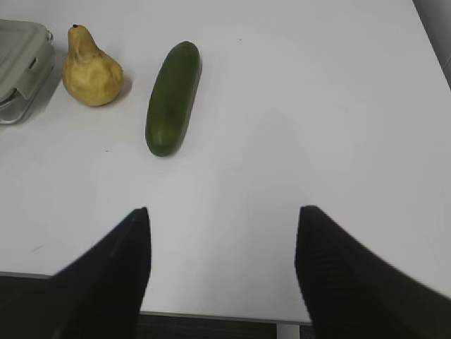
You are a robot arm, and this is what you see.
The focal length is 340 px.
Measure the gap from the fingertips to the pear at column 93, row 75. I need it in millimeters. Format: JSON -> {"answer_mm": 342}
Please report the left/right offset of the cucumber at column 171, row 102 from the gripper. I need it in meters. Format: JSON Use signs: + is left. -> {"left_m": 0.056}
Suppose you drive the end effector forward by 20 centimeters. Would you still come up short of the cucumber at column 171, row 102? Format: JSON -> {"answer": true}
